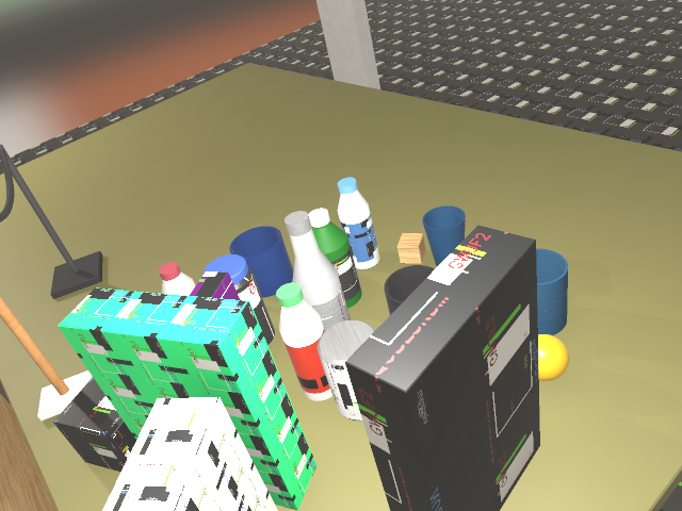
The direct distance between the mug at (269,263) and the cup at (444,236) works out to 28.3 cm.
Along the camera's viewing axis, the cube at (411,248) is 93.1 cm out.
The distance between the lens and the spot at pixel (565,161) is 110.1 cm.
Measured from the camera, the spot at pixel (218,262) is 81.3 cm away.
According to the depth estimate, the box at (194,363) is 52.0 cm from the camera.
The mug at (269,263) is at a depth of 92.8 cm.
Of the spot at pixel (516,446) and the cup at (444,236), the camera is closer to the spot at pixel (516,446).
